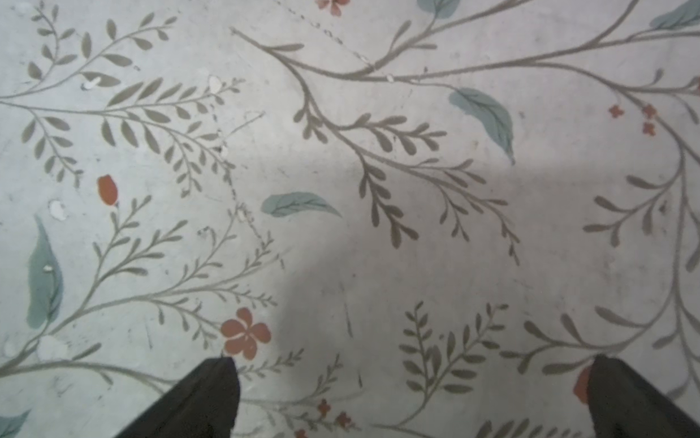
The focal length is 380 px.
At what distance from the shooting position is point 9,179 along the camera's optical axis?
14.6cm

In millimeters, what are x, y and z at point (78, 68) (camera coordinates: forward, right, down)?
(142, -91, -49)

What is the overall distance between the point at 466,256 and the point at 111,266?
0.11 meters

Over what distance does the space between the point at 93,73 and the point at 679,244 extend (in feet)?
0.64

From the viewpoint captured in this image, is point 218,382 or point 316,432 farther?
point 316,432

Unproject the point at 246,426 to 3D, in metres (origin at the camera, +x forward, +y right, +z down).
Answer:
(0.128, -0.029, 0.057)

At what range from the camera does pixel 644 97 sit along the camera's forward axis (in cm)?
10.1

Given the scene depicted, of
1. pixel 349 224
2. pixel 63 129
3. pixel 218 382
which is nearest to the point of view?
pixel 218 382

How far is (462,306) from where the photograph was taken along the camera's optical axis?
4.50 inches

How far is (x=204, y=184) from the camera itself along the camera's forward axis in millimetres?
132

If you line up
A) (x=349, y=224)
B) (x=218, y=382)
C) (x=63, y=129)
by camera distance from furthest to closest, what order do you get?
(x=63, y=129), (x=349, y=224), (x=218, y=382)

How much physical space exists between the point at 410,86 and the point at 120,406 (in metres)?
0.13

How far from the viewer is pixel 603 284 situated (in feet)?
0.35

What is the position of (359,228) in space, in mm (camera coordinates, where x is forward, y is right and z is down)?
(121, 4, 2)

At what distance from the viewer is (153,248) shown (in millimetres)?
135

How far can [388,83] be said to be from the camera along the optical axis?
11.9 centimetres

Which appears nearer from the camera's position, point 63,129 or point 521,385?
point 521,385

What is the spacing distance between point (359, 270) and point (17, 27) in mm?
144

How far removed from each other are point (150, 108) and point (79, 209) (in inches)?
1.49

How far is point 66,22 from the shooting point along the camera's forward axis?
143 millimetres

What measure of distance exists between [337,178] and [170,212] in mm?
55

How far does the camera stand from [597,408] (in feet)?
0.30

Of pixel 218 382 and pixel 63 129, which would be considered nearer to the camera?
pixel 218 382
